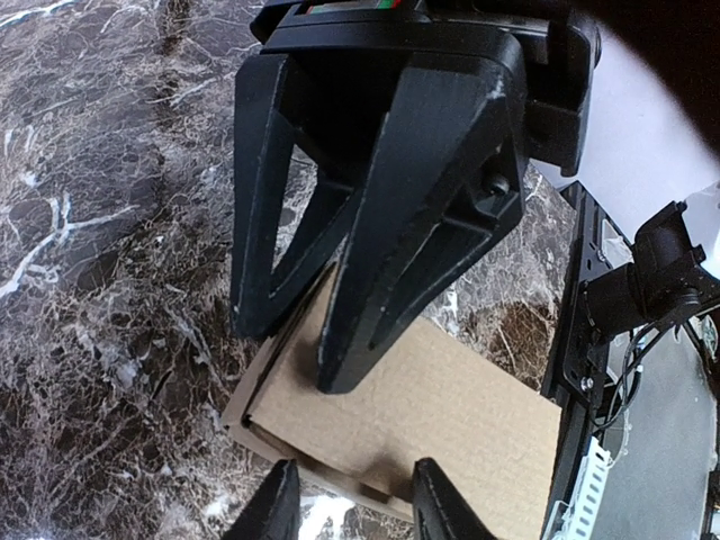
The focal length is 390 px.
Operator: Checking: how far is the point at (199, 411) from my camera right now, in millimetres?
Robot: 176
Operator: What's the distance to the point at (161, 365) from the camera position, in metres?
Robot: 0.177
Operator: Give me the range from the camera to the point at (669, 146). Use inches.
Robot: 14.5
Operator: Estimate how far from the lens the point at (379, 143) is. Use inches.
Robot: 2.9
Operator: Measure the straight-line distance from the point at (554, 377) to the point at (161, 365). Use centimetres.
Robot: 30.0
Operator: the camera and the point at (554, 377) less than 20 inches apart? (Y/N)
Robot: Y
